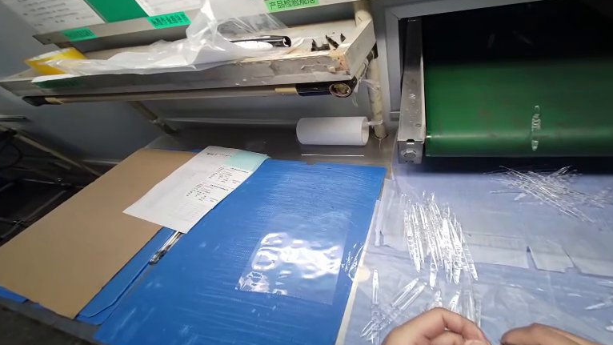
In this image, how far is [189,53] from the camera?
337 mm

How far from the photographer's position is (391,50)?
0.454 meters

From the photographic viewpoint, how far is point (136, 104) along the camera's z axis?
87.3 cm

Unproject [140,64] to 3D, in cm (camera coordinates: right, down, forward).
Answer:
(-23.3, -20.6, 39.7)

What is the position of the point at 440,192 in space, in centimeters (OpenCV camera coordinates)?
(25.2, 5.1, 44.0)

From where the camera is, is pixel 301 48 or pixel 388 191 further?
pixel 388 191

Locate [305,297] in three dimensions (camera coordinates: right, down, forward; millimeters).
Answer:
(2, 250, 394)

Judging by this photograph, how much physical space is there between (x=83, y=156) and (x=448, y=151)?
6.954ft

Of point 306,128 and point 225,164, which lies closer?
point 306,128

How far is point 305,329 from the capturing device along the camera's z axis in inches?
14.18

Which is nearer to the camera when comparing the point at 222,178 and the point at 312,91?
the point at 312,91

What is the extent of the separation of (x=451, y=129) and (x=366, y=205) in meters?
0.236

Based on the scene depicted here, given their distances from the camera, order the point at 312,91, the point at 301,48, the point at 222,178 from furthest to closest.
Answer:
the point at 222,178 > the point at 301,48 > the point at 312,91

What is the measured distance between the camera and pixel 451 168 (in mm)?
473

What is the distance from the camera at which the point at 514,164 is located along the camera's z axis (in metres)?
0.430

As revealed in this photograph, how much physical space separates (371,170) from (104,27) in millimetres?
667

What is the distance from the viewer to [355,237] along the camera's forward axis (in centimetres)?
43.5

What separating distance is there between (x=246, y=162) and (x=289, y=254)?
0.352 metres

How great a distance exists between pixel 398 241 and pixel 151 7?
2.267ft

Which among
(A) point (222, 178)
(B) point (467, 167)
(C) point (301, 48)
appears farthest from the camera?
(A) point (222, 178)

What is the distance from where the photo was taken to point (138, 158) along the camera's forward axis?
900 mm

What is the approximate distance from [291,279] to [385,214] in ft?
0.683

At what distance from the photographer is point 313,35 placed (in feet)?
1.453
